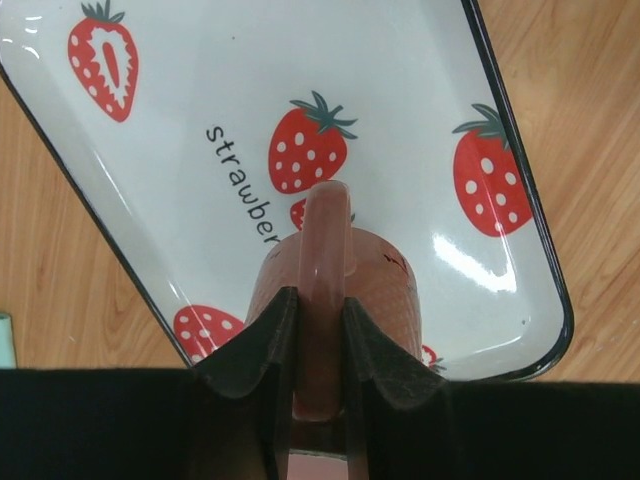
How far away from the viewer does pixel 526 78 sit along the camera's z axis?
0.24m

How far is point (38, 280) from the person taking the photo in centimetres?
34.2

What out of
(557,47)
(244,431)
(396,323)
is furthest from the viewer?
(557,47)

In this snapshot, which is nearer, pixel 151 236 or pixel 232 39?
pixel 232 39

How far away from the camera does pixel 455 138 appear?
0.25m

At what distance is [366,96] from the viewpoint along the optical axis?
0.820ft

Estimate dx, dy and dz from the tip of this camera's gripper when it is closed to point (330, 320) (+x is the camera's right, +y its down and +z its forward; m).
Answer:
(0.003, 0.004, -0.021)

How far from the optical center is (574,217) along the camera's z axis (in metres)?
0.26

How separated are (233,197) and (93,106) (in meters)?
0.11

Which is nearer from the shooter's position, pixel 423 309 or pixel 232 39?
pixel 232 39

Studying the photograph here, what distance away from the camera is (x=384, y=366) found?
82 millimetres

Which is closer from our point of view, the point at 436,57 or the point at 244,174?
the point at 436,57

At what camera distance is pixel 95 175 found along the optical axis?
11.39 inches

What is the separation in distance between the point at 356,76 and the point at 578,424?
0.792 ft

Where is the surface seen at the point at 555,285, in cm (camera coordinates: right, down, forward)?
(14.3, 2.8, 26.0)

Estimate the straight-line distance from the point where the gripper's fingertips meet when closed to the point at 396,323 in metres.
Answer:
0.04

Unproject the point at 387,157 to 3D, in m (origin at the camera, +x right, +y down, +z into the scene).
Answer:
(0.041, -0.050, 0.261)

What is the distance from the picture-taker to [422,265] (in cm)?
28.3

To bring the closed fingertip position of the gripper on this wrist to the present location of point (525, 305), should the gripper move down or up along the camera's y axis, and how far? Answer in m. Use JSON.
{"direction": "down", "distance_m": 0.023}

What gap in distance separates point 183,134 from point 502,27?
196mm

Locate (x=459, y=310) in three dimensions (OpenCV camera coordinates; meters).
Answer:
(0.094, 0.048, 0.290)

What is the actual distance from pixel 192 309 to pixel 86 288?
0.295ft

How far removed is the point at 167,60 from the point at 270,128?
0.07 m

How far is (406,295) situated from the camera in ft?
0.59

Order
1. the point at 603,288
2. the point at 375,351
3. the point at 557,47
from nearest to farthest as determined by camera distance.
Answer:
the point at 375,351
the point at 557,47
the point at 603,288

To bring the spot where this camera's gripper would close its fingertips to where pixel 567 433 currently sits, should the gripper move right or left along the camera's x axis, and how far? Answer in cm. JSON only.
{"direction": "right", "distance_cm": 1.7}

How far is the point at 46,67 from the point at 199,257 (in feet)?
0.50
